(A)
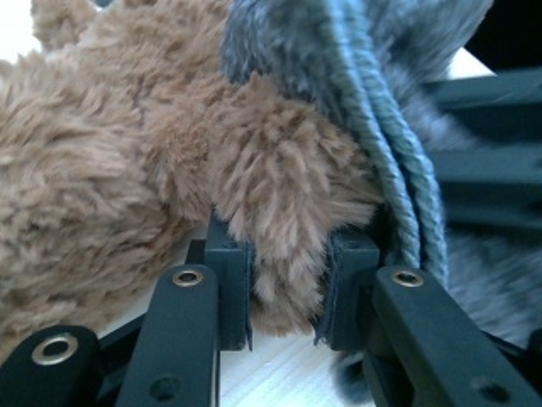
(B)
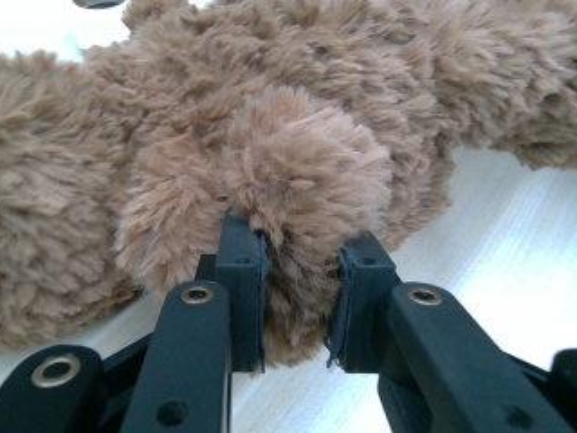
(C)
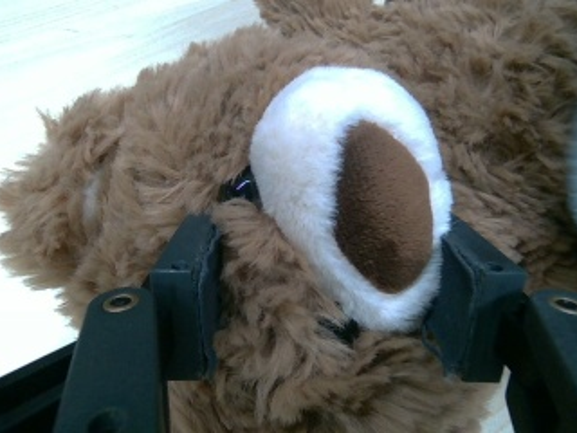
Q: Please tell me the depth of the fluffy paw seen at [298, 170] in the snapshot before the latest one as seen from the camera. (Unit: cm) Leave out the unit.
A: 9.1
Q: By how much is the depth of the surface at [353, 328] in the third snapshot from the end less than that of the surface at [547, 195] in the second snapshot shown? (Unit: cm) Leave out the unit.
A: 16.2
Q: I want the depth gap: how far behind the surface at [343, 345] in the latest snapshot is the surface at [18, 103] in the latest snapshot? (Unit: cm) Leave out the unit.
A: 11.1
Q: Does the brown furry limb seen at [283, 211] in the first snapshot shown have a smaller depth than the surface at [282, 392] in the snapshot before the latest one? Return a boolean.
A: True
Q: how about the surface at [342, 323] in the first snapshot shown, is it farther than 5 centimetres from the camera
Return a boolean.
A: True
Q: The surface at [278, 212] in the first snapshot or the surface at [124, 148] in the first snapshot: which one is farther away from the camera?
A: surface at [124, 148] in the first snapshot
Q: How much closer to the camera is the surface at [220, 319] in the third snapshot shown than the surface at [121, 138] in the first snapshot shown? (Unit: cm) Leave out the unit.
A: 2.7
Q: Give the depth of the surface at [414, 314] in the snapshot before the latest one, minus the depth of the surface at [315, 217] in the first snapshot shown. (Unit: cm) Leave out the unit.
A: -2.4
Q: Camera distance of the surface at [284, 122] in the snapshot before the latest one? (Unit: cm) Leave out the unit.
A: 9.8
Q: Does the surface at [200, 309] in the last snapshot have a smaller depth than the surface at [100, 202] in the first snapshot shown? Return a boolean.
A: True
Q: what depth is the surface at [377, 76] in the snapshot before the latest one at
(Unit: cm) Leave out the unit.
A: 11.3
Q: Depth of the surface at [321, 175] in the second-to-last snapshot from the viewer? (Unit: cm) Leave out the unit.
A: 9.1
